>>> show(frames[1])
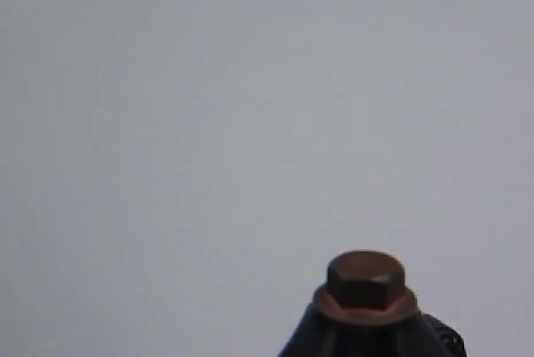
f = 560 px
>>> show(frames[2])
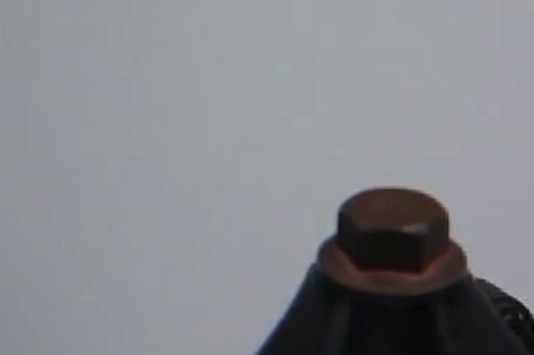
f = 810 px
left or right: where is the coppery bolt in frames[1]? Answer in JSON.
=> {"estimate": "right"}
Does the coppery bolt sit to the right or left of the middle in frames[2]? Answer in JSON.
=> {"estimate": "right"}
